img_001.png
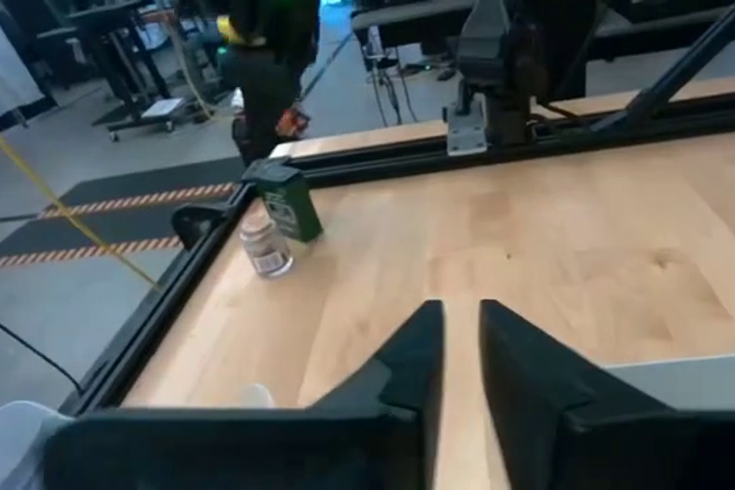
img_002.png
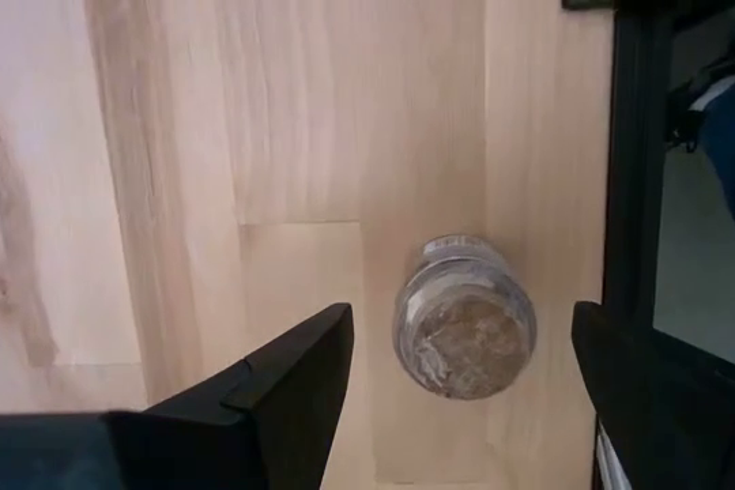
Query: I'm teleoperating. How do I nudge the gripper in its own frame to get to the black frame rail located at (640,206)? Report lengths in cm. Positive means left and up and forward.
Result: -6.9, 1.6, 5.6
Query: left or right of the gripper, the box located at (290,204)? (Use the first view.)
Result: left
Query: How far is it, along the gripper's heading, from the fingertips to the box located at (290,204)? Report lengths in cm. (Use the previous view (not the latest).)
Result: 36.5
